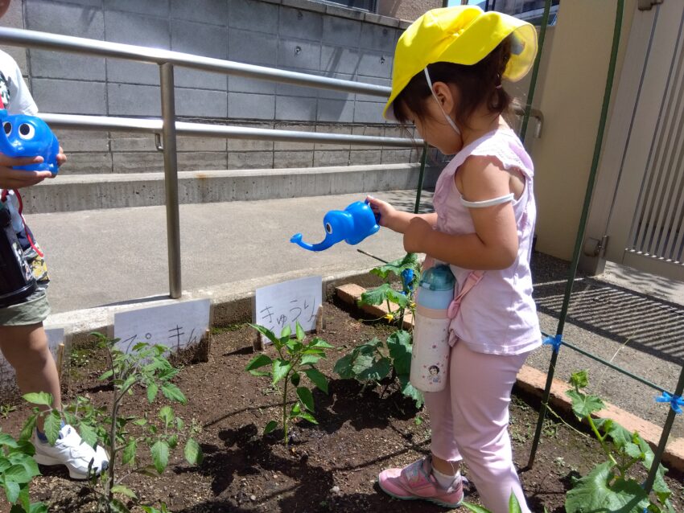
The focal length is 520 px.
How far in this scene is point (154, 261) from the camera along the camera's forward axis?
318cm

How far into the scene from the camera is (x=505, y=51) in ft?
3.62

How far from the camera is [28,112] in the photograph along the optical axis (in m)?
1.42

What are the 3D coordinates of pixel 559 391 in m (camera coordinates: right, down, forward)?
(0.80, 0.49, 1.90)

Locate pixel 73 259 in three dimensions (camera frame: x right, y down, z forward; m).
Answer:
(-1.61, 0.02, 3.09)

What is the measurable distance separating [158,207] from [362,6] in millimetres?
4355

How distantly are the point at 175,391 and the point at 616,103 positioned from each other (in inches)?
137

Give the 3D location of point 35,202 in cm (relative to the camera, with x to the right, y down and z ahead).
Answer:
(-234, -41, 395)

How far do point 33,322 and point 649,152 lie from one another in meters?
3.61

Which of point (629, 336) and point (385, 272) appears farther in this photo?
point (629, 336)

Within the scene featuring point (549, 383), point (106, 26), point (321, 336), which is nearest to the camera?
point (549, 383)

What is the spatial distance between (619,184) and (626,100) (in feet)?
1.83

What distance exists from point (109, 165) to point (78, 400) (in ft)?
12.7

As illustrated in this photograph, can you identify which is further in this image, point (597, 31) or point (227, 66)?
point (597, 31)

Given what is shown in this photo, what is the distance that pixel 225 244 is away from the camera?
3641 mm

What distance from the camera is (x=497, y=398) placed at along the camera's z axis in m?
1.16

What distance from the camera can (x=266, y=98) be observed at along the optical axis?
549 centimetres

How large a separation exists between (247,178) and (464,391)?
4.29m

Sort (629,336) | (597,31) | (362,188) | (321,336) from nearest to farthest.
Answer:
1. (321,336)
2. (629,336)
3. (597,31)
4. (362,188)

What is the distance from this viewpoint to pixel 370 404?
181 centimetres

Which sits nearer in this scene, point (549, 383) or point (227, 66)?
point (549, 383)

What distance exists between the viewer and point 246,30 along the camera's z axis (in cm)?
514

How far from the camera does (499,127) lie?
1.14 meters
